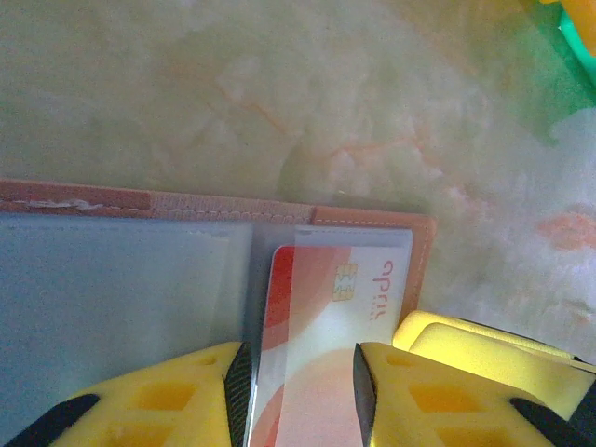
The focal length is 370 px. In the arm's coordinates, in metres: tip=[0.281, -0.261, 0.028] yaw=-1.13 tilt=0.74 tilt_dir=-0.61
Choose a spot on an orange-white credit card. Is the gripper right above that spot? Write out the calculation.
Orange-white credit card: at (333, 297)
Spot straight below the gripper: (292, 331)
Error right in the picture ≈ 0.014 m
Error up in the picture ≈ 0.007 m
Picture right, in the arm's axes = (cos(yaw), sin(yaw)) = (cos(-1.13), sin(-1.13)) = (0.427, -0.904)
Picture up, in the arm's axes = (-sin(yaw), cos(yaw)) = (0.904, 0.427)
Move = error right * picture right + error up * picture up = 0.014 * (0.427, -0.904) + 0.007 * (0.904, 0.427) = (0.012, -0.010) m
New position = tip + move = (0.281, -0.261) + (0.012, -0.010) = (0.293, -0.271) m
Distance to move = sqrt(0.012^2 + (-0.010)^2) = 0.016 m
Lined up (within 0.02 m)? 0.016 < 0.02, so yes
